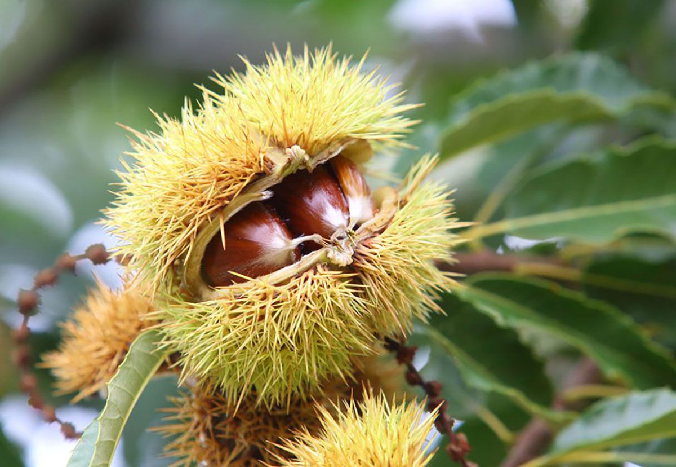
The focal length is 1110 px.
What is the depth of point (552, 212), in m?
0.387
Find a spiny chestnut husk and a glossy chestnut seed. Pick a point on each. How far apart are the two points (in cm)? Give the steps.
Spiny chestnut husk: at (280, 228), depth ≈ 27.1 cm
Glossy chestnut seed: at (249, 247), depth ≈ 26.6 cm
Offset across the image ≈ 0.9 cm
Depth offset = 27.1 − 26.6 = 0.5 cm
Total distance = √(offset across the image² + depth offset²) = √(0.9² + 0.5²) = 1.0 cm
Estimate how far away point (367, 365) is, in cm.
28.8
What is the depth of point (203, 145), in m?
0.264
